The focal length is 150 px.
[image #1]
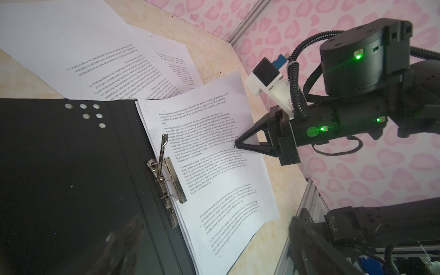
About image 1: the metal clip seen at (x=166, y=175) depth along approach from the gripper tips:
5 in
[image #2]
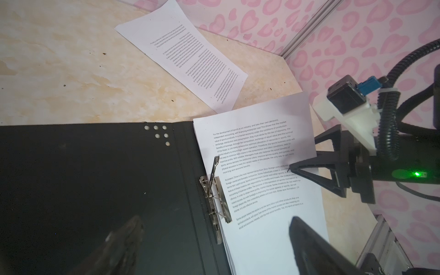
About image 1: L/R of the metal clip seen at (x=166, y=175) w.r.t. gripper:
left
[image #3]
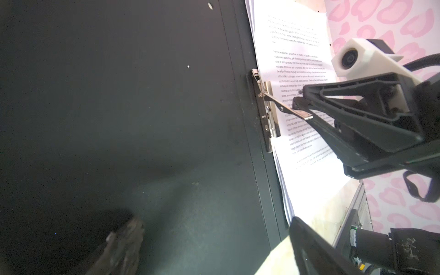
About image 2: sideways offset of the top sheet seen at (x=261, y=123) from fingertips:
4 in to the right
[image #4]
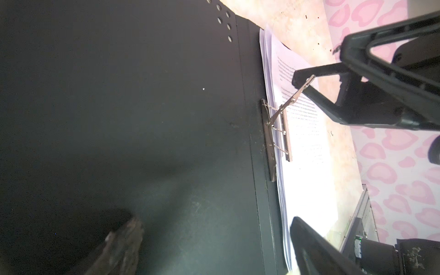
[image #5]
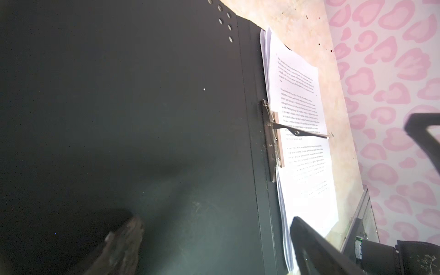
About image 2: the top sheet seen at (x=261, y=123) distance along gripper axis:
8 in
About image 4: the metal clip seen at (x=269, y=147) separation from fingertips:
5 in
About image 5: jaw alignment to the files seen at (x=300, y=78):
7 in to the right, 2 in up
